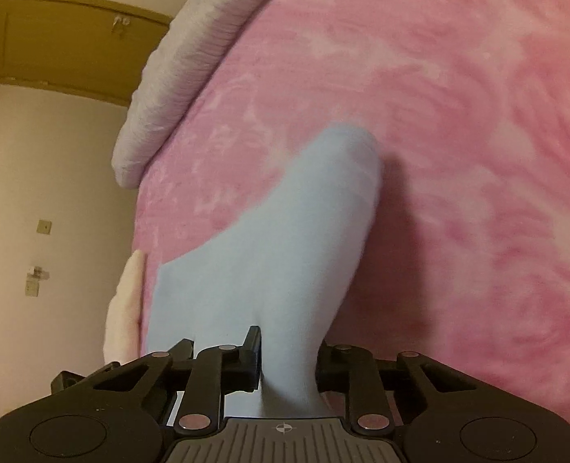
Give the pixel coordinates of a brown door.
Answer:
[60,44]

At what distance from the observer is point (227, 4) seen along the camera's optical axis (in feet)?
1.66

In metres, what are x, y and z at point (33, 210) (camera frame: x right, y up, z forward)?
(-1.535, 0.177, 1.380)

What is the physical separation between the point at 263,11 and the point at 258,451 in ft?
2.23

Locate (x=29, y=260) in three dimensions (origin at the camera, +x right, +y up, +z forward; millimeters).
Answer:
(-1475, -116, 1280)

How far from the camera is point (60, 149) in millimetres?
1597

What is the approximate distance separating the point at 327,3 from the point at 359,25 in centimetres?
10.7

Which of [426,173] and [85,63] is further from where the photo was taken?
[85,63]

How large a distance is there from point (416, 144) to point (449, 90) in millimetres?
53

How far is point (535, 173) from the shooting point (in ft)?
0.42

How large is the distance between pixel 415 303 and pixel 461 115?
0.445ft

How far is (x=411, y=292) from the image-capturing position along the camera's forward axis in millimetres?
184

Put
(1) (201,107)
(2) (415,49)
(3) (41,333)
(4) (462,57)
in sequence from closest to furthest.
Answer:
(4) (462,57), (2) (415,49), (1) (201,107), (3) (41,333)

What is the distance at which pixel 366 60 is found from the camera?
0.904 feet

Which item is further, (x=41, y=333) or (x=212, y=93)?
(x=41, y=333)

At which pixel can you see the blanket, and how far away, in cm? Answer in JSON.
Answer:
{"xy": [489, 162], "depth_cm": 15.6}

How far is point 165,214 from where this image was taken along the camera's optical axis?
738 millimetres

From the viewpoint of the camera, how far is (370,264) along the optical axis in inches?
8.46

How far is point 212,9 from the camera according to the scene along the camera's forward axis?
51.9cm
